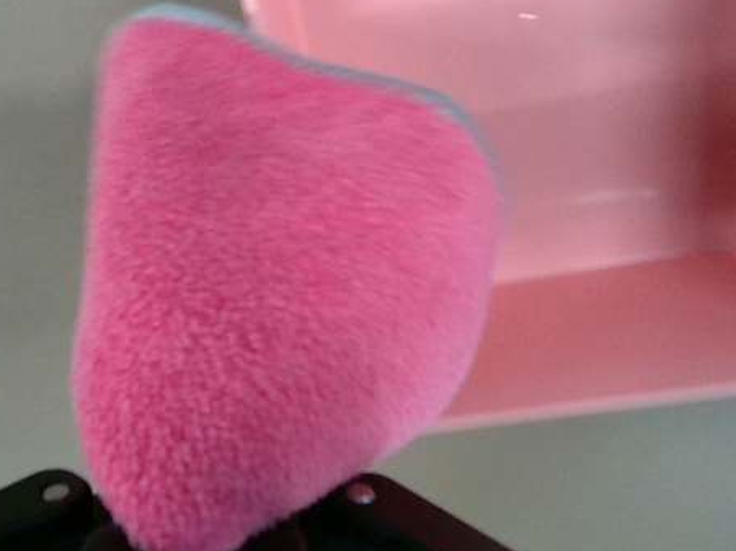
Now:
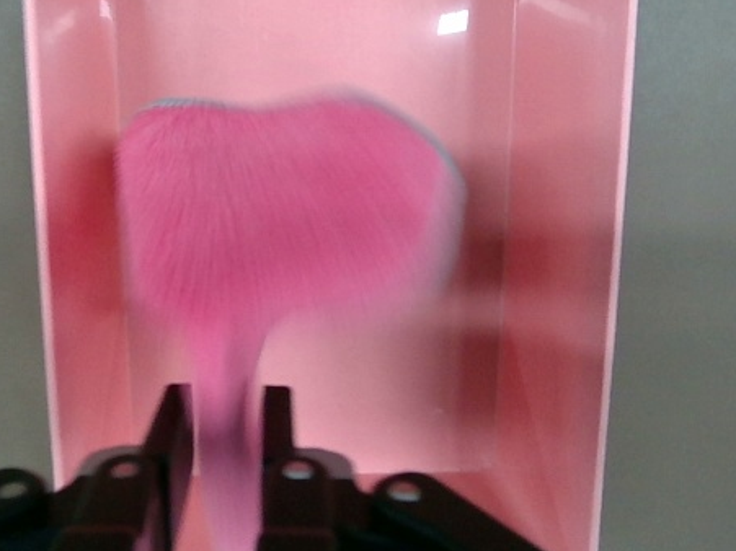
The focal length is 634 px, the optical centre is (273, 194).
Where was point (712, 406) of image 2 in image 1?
out of view
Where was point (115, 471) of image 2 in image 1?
on the gripper
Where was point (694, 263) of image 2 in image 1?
out of view
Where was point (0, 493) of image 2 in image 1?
on the gripper
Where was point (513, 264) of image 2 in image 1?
out of view
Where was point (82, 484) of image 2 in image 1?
on the gripper
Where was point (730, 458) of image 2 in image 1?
out of view
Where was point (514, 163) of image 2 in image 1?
out of view
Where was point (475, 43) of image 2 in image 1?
out of view
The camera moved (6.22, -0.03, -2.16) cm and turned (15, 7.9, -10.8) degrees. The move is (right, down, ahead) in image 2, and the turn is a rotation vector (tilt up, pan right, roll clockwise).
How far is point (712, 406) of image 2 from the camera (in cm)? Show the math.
In image 1: out of view, so can't triangulate
Depth ≈ 37.6 cm
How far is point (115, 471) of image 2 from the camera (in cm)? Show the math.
In image 1: it moves with the camera, so can't triangulate
Depth ≈ 11.6 cm
